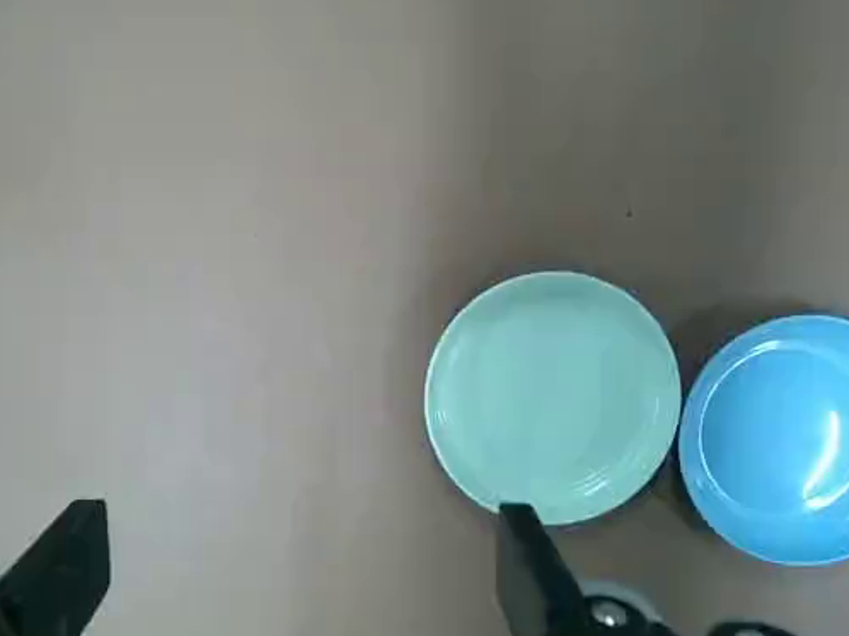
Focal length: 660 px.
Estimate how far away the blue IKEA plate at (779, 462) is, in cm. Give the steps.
Real size ~ 19.2 cm
Opposite edges: (781, 319), (781, 563)
Size in the image = 563 - 319 = 244 px
Distance = focal length * real size / size in the image = 660 * 19.2 / 244 = 51.9 cm
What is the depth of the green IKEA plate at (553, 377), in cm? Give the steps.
Real size ~ 20.0 cm
Opposite edges: (430, 366), (675, 425)
Size in the image = sqrt((675 - 430)**2 + (425 - 366)**2) = 252 px
Distance = focal length * real size / size in the image = 660 * 20.0 / 252 = 52.4 cm
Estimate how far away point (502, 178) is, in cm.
53.1
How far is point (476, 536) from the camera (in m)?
0.545
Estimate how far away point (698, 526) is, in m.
0.542
